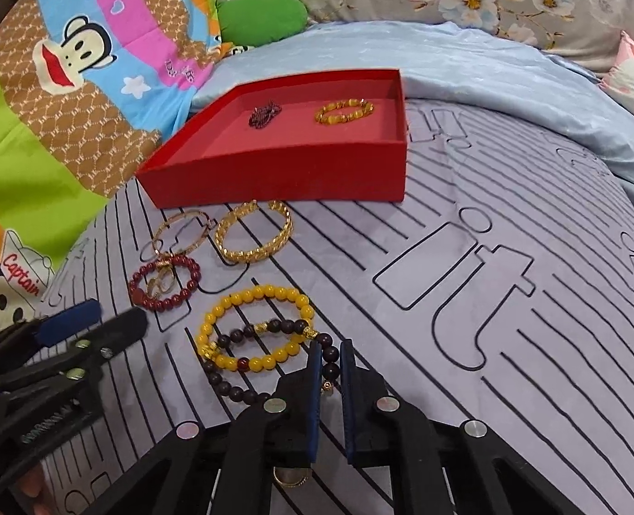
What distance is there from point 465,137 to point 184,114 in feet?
1.494

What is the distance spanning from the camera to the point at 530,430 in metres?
0.089

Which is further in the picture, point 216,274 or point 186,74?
point 186,74

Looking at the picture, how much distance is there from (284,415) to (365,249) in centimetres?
12.8

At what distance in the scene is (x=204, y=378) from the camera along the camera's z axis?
0.466ft

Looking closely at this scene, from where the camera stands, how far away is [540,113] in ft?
0.849

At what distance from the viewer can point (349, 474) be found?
100mm

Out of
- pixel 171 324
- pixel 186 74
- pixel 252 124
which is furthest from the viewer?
pixel 186 74

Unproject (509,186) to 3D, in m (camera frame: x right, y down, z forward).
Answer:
(0.164, -0.066, 0.198)

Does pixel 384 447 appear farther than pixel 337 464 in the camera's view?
No

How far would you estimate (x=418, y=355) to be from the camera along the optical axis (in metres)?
0.130

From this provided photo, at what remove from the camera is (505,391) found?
0.106 metres

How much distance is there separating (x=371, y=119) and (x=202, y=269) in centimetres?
24.9

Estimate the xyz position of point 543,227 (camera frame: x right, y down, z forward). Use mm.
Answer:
(172, -28, 165)

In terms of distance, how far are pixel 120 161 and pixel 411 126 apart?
0.434 m

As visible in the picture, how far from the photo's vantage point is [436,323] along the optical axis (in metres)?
0.139

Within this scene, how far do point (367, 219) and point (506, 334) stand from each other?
119mm

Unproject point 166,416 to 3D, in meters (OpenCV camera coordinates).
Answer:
(-0.091, 0.091, 0.129)

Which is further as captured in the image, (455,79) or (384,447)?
(455,79)

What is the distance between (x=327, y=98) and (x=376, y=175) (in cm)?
24.7

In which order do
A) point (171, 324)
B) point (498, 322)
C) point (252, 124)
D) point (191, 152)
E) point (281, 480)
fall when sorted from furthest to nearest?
point (252, 124)
point (191, 152)
point (171, 324)
point (498, 322)
point (281, 480)

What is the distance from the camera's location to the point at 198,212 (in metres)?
0.240

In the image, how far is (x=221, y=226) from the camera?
21.1 cm
